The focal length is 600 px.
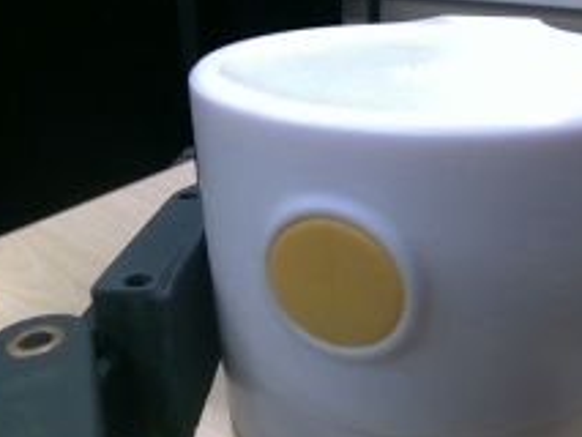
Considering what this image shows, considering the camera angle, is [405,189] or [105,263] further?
[105,263]

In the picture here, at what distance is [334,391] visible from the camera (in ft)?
0.23

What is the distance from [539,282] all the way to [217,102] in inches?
1.57

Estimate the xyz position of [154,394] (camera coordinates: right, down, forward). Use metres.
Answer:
(-0.017, 0.022, 0.080)

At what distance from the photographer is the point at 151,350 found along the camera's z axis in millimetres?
78

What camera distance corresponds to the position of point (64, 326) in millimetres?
77

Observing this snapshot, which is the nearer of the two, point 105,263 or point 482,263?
point 482,263

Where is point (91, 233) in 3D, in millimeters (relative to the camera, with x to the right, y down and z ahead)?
(-184, 13, 585)

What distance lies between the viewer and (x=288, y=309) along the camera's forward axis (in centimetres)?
6.9

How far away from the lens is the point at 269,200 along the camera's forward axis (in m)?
0.07

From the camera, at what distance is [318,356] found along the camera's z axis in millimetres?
69

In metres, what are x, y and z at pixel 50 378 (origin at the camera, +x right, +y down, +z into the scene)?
(-0.025, 0.017, 0.068)

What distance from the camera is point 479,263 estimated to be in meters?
0.06

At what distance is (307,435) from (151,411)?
21mm

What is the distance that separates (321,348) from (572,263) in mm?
29

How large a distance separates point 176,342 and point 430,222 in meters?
0.04

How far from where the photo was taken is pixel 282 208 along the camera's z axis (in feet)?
0.21

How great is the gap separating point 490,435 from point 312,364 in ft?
0.07

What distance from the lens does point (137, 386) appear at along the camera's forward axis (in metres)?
0.08
